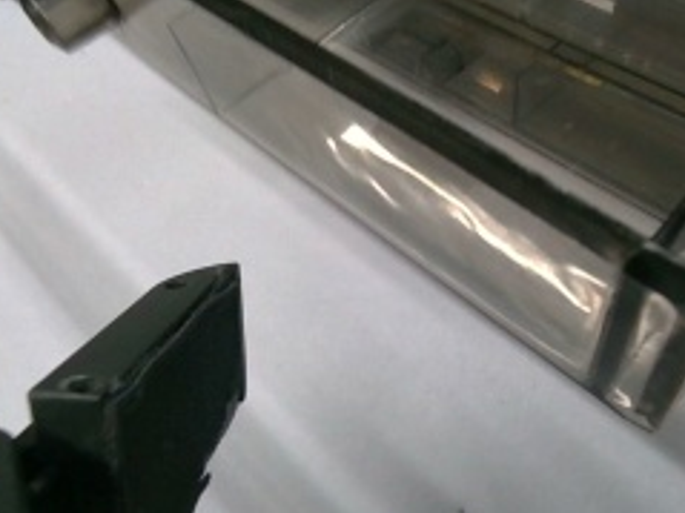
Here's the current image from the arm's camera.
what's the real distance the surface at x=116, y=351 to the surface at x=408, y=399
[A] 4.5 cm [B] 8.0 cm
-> [B]
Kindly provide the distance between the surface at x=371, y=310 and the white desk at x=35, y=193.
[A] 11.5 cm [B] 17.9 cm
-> [A]
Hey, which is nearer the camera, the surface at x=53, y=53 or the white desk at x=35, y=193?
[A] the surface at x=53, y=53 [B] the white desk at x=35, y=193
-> [B]
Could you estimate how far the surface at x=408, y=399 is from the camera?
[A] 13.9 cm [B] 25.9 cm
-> [A]
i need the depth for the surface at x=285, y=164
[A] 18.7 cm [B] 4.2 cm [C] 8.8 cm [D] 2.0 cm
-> [A]
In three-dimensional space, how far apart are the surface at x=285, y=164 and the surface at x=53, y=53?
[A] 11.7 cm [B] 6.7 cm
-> [A]
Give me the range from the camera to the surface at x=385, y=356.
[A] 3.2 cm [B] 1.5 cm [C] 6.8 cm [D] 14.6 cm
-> [D]
